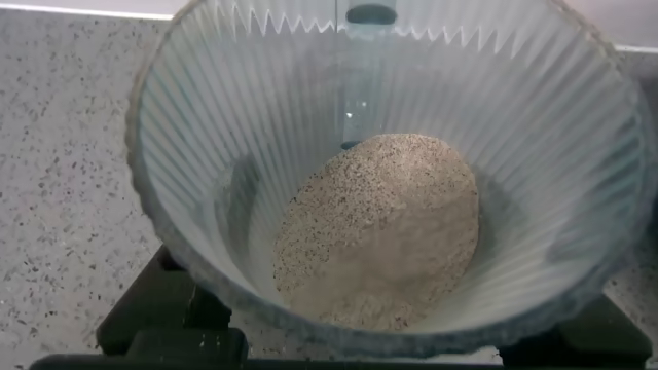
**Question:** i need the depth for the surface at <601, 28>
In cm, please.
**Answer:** Roughly 23.8 cm.

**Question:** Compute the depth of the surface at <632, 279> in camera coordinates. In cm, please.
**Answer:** Roughly 17.2 cm.

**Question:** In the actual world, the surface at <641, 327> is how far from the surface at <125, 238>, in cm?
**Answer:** Roughly 27.0 cm.

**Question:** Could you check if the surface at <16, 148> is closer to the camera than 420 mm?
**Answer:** Yes.

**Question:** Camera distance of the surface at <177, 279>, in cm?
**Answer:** Roughly 7.6 cm.

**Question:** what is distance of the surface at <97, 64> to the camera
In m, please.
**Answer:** Roughly 0.242 m.

